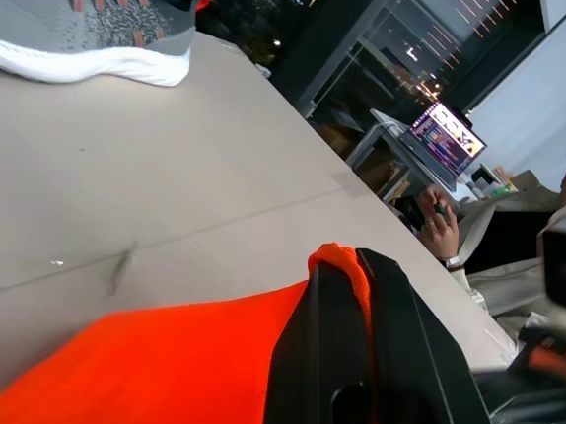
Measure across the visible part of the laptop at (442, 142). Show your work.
True size ≈ 26.8 cm
Edge pixels: (418, 118), (466, 166)
Size in the image = √((466 - 418)² + (166 - 118)²) = 68 px
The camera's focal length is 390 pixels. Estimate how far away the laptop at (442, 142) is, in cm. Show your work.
Distance from the camera = focal length × true size / size in the image = 390 × 26.8 / 68 = 153.7 cm
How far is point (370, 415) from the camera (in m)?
0.060
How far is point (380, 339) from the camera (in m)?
0.064
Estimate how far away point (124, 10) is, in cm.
35.1
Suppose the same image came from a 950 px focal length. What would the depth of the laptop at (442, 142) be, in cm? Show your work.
Distance from the camera = focal length × true size / size in the image = 950 × 26.8 / 68 = 374.4 cm
